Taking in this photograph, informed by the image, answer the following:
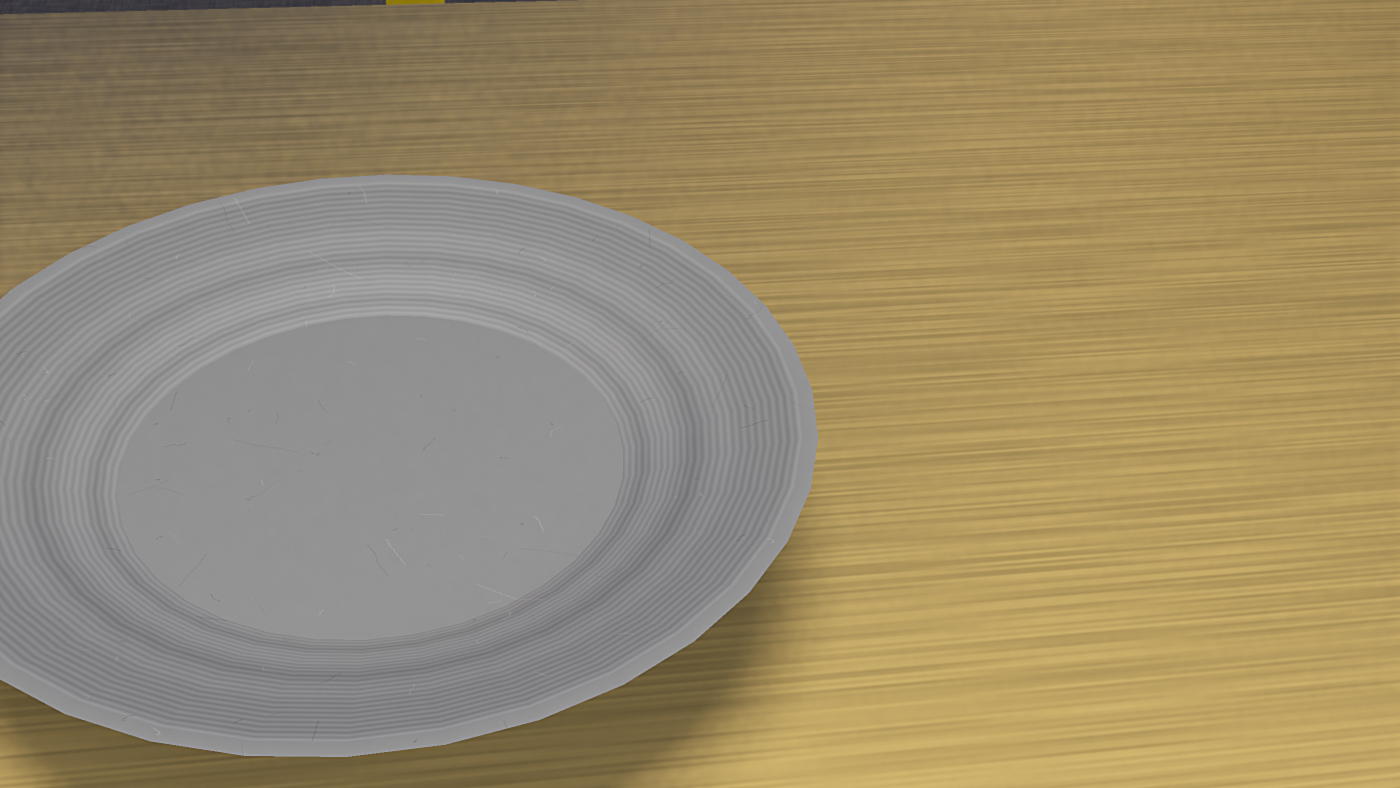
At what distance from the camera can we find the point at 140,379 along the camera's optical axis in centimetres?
35.6

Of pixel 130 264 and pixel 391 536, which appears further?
pixel 130 264

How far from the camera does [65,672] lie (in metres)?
0.277

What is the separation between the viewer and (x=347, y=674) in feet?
0.946

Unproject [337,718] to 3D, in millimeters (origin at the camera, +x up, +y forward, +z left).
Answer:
(-54, 273, 60)

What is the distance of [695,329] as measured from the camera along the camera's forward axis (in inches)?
14.48

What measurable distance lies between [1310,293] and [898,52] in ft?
0.510

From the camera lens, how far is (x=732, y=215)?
1.419 ft

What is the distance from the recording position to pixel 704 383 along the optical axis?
355mm

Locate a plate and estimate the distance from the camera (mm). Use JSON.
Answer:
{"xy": [381, 464], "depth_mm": 342}

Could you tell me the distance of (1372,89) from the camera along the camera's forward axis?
507 mm

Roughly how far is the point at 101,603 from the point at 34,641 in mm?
17

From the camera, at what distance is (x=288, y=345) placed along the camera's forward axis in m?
0.373

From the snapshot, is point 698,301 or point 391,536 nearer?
point 391,536

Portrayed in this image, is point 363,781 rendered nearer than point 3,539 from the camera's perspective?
Yes

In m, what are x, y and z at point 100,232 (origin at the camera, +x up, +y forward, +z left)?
(0.040, 0.413, 0.149)

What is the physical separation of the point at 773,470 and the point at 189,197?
0.189m

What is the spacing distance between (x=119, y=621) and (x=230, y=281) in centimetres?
10.7
